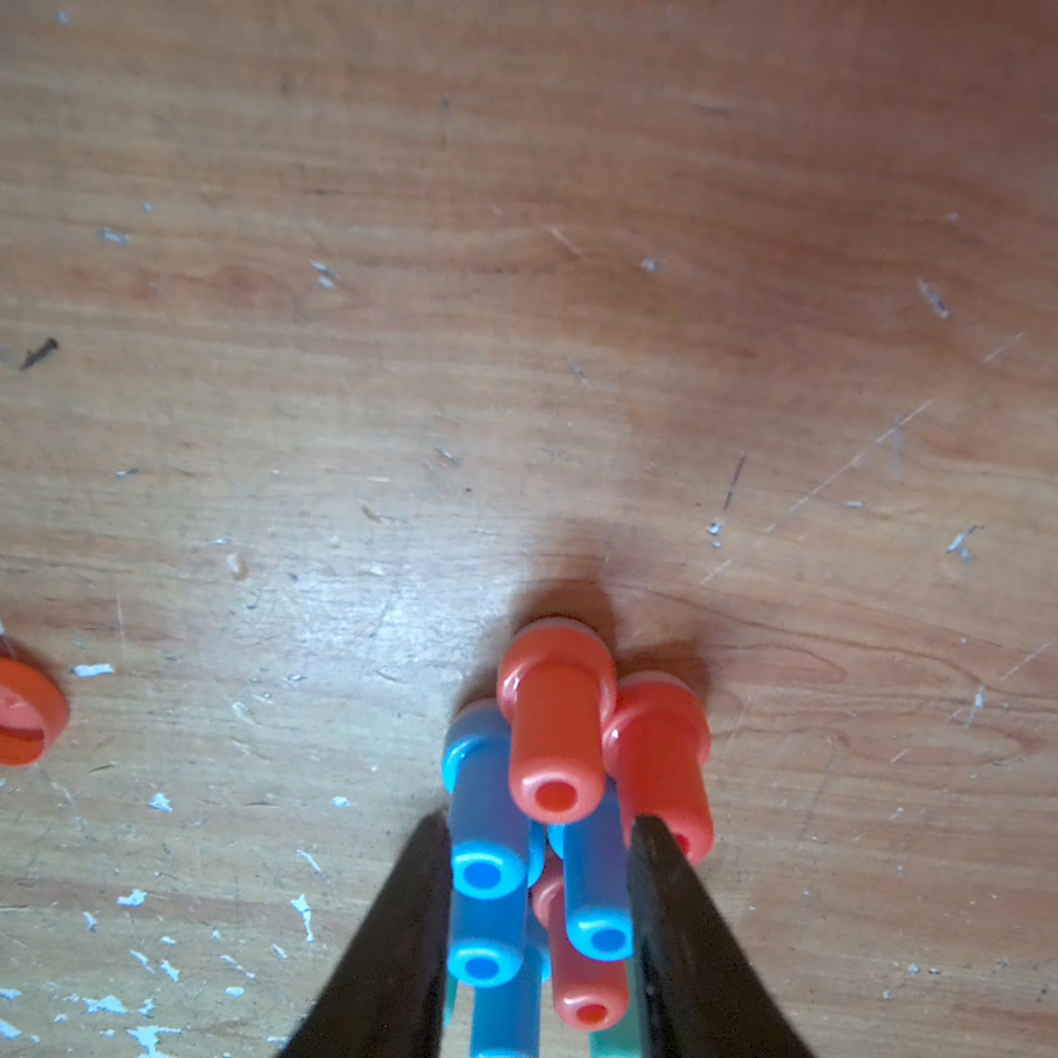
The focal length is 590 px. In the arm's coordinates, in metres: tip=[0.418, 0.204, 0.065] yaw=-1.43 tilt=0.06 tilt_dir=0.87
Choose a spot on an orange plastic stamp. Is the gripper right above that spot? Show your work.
Orange plastic stamp: at (556, 685)
Where the gripper would land: (549, 786)
Offset right in the picture ≈ 0.000 m
Offset up in the picture ≈ 0.008 m
Picture right, in the arm's axes = (cos(yaw), sin(yaw)) = (cos(-1.43), sin(-1.43)) = (0.140, -0.990)
Picture up, in the arm's axes = (-sin(yaw), cos(yaw)) = (0.990, 0.140)
Move = offset right × picture right + offset up × picture up = 0.000 × (0.140, -0.990) + 0.008 × (0.990, 0.140) = (0.008, 0.001) m
New position = tip + move = (0.418, 0.204) + (0.008, 0.001) = (0.426, 0.205) m
Distance to move = √(0.008² + 0.001²) = 0.008 m
Lined up (within 0.02 m)? 0.008 < 0.02, so yes
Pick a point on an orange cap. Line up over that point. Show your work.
Orange cap: at (4, 714)
Where the gripper would land: (549, 786)
Offset right in the picture ≈ -0.138 m
Offset up in the picture ≈ -0.020 m, ignoring height (the point only appears above the landing spot because of the viewpoint)
Picture right, in the arm's axes = (cos(yaw), sin(yaw)) = (cos(-1.43), sin(-1.43)) = (0.140, -0.990)
Picture up, in the arm's axes = (-sin(yaw), cos(yaw)) = (0.990, 0.140)
Move = offset right × picture right + offset up × picture up = -0.138 × (0.140, -0.990) + (-0.020) × (0.990, 0.140) = (-0.039, 0.134) m
New position = tip + move = (0.418, 0.204) + (-0.039, 0.134) = (0.379, 0.338) m
Distance to move = √((-0.039)² + 0.134²) = 0.140 m
Lined up before the move (within 0.02 m)? 0.140 ≥ 0.02, so no
